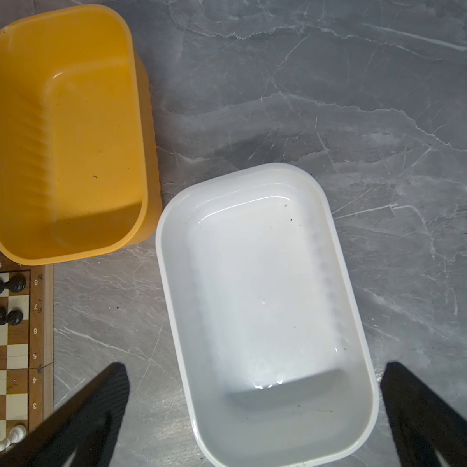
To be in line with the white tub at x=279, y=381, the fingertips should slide 3 centimetres to the right.
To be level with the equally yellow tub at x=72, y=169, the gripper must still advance 26 centimetres.
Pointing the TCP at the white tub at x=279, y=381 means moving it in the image down.
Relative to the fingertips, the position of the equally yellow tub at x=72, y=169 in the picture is higher.
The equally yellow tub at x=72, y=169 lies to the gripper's left.
